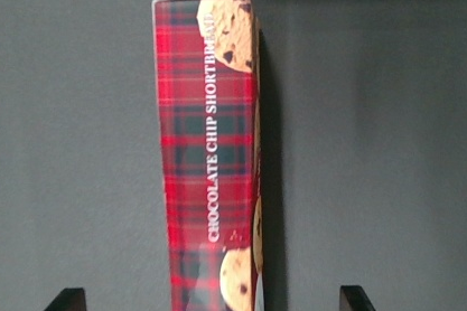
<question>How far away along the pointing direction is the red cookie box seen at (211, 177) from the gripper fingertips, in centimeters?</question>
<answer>1.9</answer>
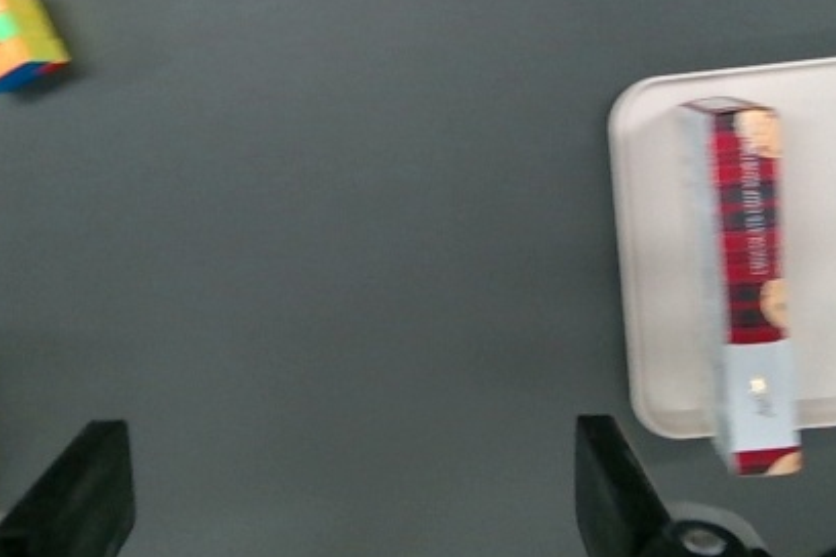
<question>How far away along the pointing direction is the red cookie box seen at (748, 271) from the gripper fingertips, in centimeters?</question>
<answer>30.8</answer>
